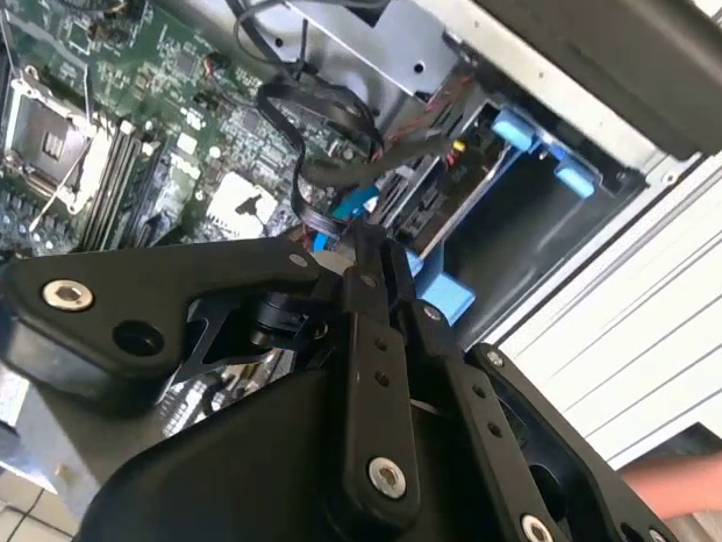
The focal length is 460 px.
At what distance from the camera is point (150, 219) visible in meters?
0.387

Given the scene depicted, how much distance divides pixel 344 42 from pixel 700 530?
2.313ft

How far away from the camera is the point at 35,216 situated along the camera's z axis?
408 mm

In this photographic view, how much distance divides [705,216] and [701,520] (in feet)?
1.534

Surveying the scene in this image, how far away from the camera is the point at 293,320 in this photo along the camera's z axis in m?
0.109

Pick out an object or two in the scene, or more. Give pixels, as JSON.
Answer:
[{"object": "black cable connector", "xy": [348, 239]}]

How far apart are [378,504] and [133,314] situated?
0.047m

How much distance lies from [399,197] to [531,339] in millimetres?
245

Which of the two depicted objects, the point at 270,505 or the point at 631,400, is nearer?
the point at 270,505

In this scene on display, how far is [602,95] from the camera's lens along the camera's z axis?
0.156 meters

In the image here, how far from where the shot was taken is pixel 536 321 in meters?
0.400

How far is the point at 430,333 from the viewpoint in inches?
4.55

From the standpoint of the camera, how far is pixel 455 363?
101mm

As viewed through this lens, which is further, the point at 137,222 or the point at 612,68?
the point at 137,222

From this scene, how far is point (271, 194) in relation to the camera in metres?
0.359

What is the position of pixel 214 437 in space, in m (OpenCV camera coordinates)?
(-0.021, 0.024, 0.066)

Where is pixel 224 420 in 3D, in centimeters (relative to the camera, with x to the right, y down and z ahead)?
(-2.1, 2.3, 7.0)
